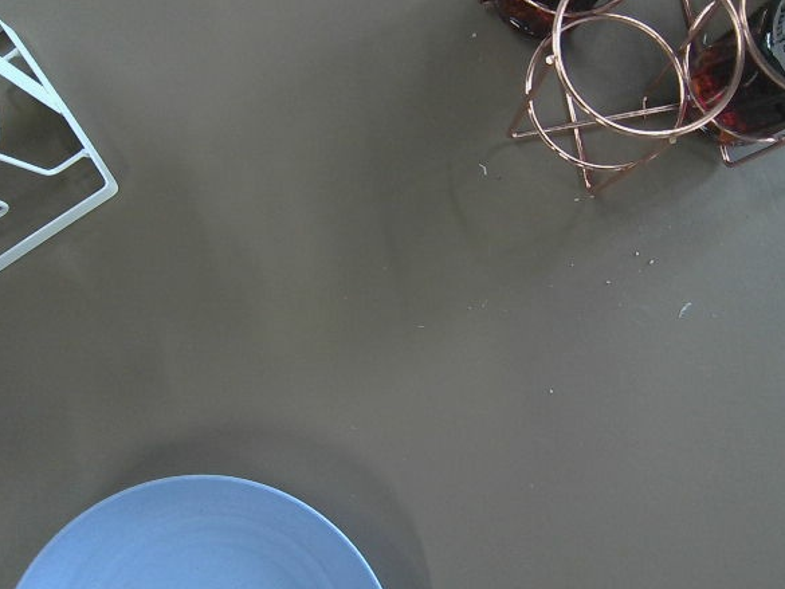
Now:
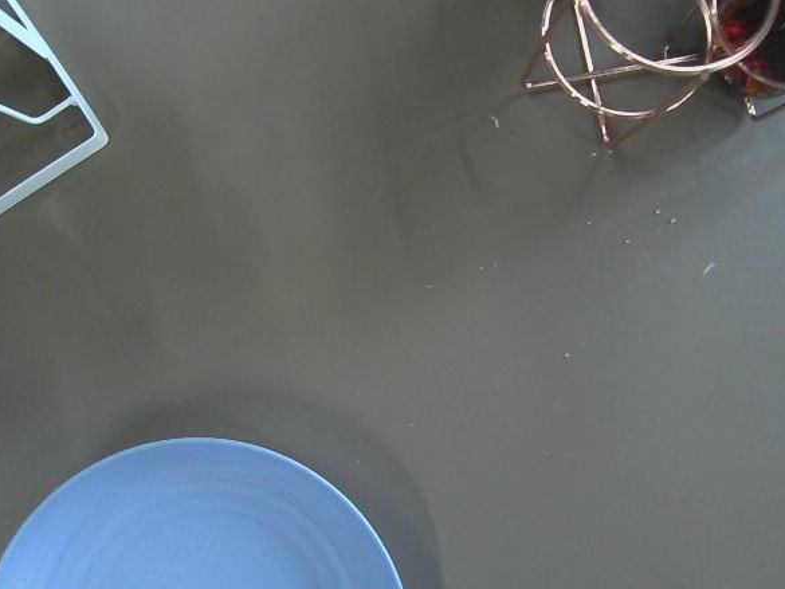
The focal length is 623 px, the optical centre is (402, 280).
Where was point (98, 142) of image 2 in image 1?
[109, 192]
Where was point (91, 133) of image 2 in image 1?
[103, 183]
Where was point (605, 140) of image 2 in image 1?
[588, 186]
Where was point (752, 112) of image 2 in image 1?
[726, 159]
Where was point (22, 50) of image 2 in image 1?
[37, 106]
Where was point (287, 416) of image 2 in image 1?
[286, 452]
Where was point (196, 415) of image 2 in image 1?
[199, 451]
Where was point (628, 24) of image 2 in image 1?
[608, 76]
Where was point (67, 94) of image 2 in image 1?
[80, 147]
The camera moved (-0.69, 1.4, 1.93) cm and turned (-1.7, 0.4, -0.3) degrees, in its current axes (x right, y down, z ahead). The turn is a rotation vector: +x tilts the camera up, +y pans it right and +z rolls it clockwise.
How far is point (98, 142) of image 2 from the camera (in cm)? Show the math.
Same point in image 1: (109, 192)
Lens distortion: small
Without the rotation = (109, 192) rotated by (1.7, -0.4, 0.3) degrees = (103, 171)
Disparity in y = 171 - 142 = 29 px
Pixels from centre = 171 - 280 = -109 px
Depth = (focal length * move down - pixels from centre * move ahead) / disparity = (623 * 1.4 - (-109) * 1.93) / 29 = (872.2 - (-210.37)) / 29 = 1082.57 / 29 = 37.3 cm
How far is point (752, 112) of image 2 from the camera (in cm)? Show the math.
Same point in image 1: (726, 159)
Lens distortion: small
Without the rotation = (726, 159) rotated by (1.7, -0.4, 0.3) degrees = (723, 142)
Disparity in y = 142 - 112 = 30 px
Pixels from centre = 142 - 280 = -138 px
Depth = (focal length * move down - pixels from centre * move ahead) / disparity = (623 * 1.4 - (-138) * 1.93) / 30 = (872.2 - (-266.34)) / 30 = 1138.54 / 30 = 38.0 cm
